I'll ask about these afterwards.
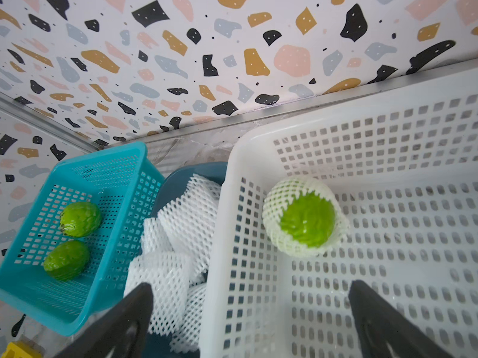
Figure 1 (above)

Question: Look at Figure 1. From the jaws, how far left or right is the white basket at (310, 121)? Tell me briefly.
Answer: 5.8 cm to the right, approximately.

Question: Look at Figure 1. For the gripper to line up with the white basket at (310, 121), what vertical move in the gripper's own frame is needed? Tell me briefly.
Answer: 4.4 cm up relative to the gripper axis.

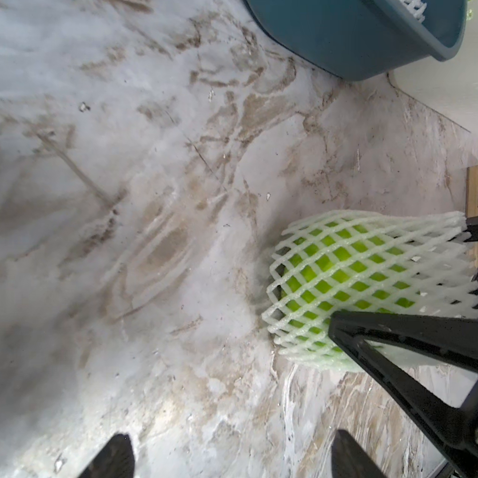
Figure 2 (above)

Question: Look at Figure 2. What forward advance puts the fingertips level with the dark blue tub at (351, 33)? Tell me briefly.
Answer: 13.6 cm.

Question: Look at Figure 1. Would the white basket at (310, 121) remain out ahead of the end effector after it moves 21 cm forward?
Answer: No.

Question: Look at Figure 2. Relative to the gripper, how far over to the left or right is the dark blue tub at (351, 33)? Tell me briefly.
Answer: Best guess: 6.0 cm to the right.

